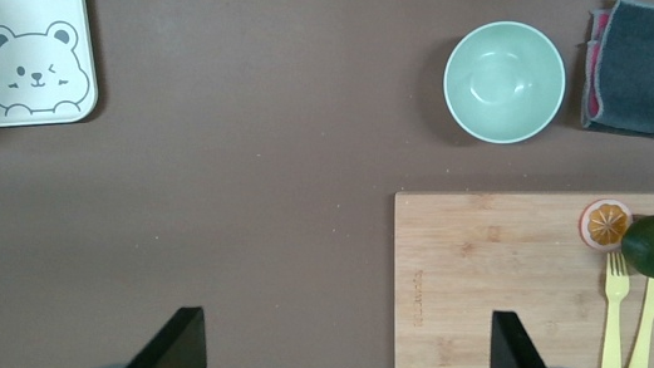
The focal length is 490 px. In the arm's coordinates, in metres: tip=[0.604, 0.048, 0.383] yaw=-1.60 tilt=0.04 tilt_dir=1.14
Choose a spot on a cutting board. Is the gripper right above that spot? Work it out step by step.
Cutting board: at (477, 255)
Going straight down, the gripper lands at: (384, 163)
Gap right in the picture ≈ 0.103 m
Gap up in the picture ≈ -0.104 m
Picture right, in the arm's axes = (cos(yaw), sin(yaw)) = (cos(-1.60), sin(-1.60)) = (-0.029, -1.000)
Picture up, in the arm's axes = (-sin(yaw), cos(yaw)) = (1.000, -0.029)
Move = gap right × picture right + gap up × picture up = 0.103 × (-0.029, -1.000) + (-0.104) × (1.000, -0.029) = (-0.107, -0.100) m
Target = tip + move = (0.604, 0.048) + (-0.107, -0.100) = (0.497, -0.052) m
Distance to move = √((-0.107)² + (-0.100)²) = 0.146 m
Lined up (within 0.02 m)? 0.146 ≥ 0.02, so no
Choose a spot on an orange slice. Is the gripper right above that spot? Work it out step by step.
Orange slice: at (605, 219)
Going straight down, the gripper lands at: (384, 163)
Gap right in the picture ≈ 0.243 m
Gap up in the picture ≈ -0.062 m
Picture right, in the arm's axes = (cos(yaw), sin(yaw)) = (cos(-1.60), sin(-1.60)) = (-0.029, -1.000)
Picture up, in the arm's axes = (-sin(yaw), cos(yaw)) = (1.000, -0.029)
Move = gap right × picture right + gap up × picture up = 0.243 × (-0.029, -1.000) + (-0.062) × (1.000, -0.029) = (-0.069, -0.241) m
Target = tip + move = (0.604, 0.048) + (-0.069, -0.241) = (0.535, -0.193) m
Distance to move = √((-0.069)² + (-0.241)²) = 0.251 m
Lined up (within 0.02 m)? 0.251 ≥ 0.02, so no
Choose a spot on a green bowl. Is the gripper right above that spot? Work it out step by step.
Green bowl: at (505, 74)
Going straight down, the gripper lands at: (384, 163)
Gap right in the picture ≈ 0.130 m
Gap up in the picture ≈ 0.097 m
Picture right, in the arm's axes = (cos(yaw), sin(yaw)) = (cos(-1.60), sin(-1.60)) = (-0.029, -1.000)
Picture up, in the arm's axes = (-sin(yaw), cos(yaw)) = (1.000, -0.029)
Move = gap right × picture right + gap up × picture up = 0.130 × (-0.029, -1.000) + 0.097 × (1.000, -0.029) = (0.093, -0.133) m
Target = tip + move = (0.604, 0.048) + (0.093, -0.133) = (0.697, -0.085) m
Distance to move = √(0.093² + (-0.133)²) = 0.162 m
Lined up (within 0.02 m)? 0.162 ≥ 0.02, so no
